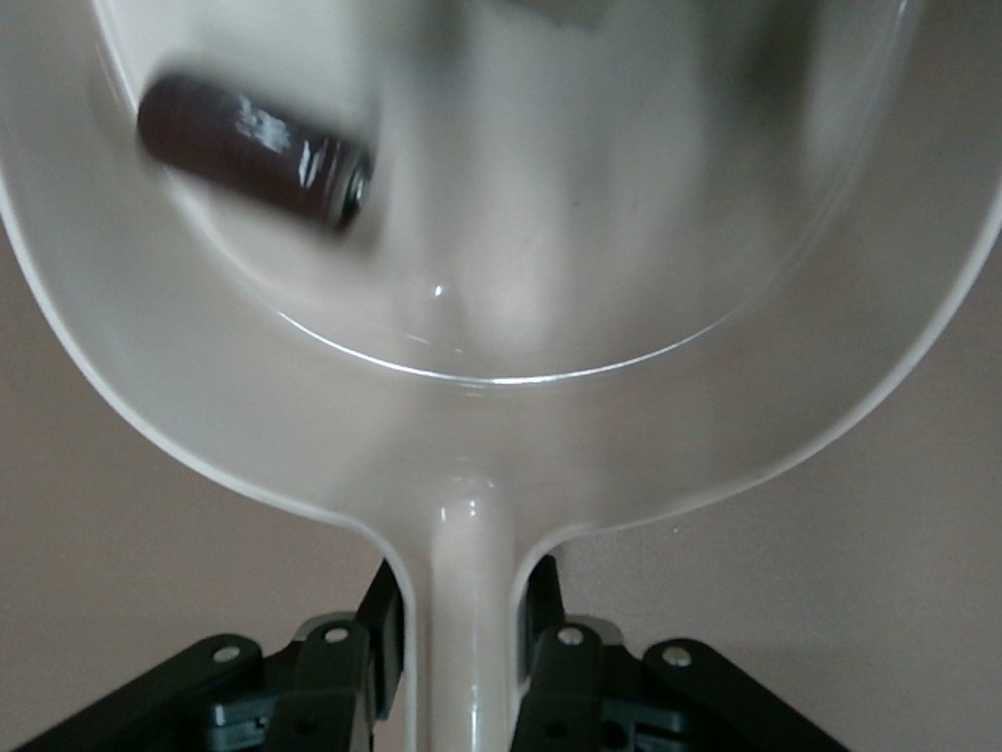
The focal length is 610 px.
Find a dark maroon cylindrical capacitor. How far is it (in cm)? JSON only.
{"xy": [204, 129], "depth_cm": 15.5}
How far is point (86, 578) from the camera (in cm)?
24.1
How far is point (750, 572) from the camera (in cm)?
21.6
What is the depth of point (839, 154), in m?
0.151
